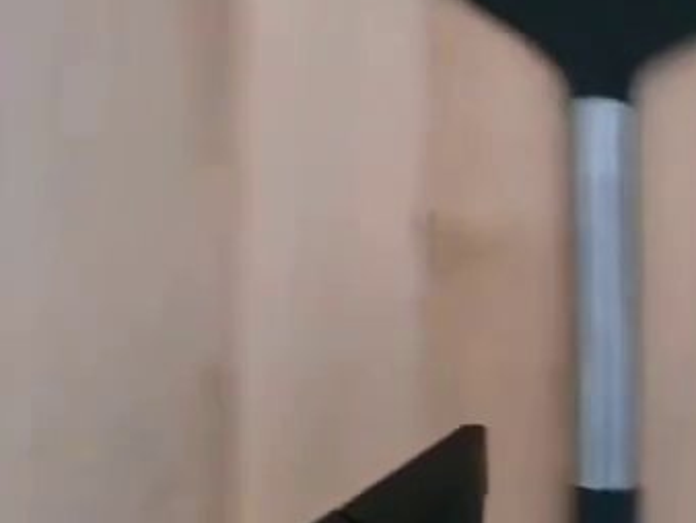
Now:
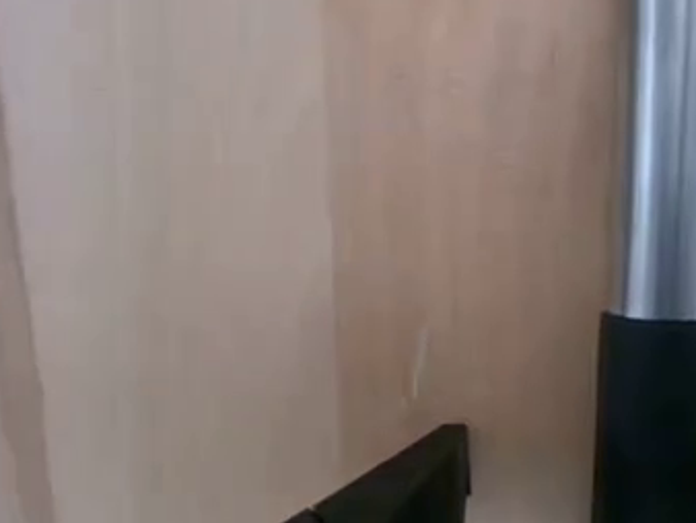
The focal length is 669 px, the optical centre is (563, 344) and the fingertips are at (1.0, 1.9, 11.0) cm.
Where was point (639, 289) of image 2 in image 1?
[589, 463]
